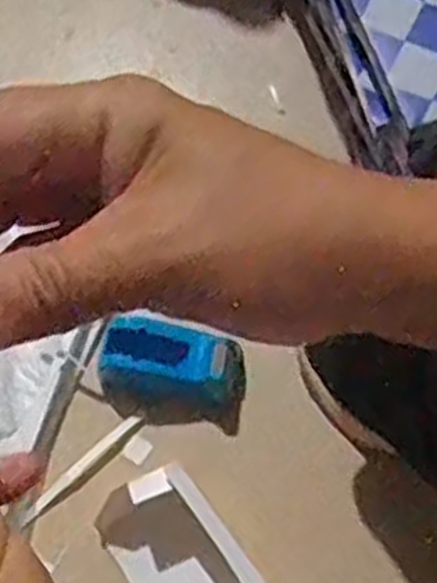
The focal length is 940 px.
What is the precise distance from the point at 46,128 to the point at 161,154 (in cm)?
3.0

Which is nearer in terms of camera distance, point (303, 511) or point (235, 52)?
point (303, 511)

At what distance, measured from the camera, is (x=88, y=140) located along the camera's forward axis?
249 millimetres

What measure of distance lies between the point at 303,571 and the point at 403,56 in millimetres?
408

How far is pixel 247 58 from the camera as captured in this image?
917 mm

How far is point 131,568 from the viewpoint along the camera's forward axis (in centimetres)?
75.7

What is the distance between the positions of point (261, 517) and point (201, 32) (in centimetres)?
46.9

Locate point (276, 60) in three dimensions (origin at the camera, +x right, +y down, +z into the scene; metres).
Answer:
(0.057, -0.226, 0.918)

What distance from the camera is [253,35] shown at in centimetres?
92.4

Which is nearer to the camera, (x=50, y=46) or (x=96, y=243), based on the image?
(x=96, y=243)

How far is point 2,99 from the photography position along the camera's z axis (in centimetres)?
24.4

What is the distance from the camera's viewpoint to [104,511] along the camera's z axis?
2.517ft

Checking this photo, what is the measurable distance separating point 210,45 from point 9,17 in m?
0.222

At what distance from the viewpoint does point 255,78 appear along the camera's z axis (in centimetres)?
91.5

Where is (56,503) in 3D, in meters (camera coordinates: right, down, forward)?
(-0.129, 0.169, 0.769)

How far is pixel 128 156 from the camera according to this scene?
249mm

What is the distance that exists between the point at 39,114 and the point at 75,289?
4.6cm

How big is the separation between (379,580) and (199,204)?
0.581m

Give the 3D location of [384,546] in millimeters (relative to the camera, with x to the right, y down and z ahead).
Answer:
(133, 203, 755)

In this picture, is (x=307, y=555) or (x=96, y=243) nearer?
(x=96, y=243)

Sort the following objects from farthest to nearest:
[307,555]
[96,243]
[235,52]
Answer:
1. [235,52]
2. [307,555]
3. [96,243]

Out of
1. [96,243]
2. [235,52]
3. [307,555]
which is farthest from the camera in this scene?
[235,52]

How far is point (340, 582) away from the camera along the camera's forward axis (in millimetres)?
754
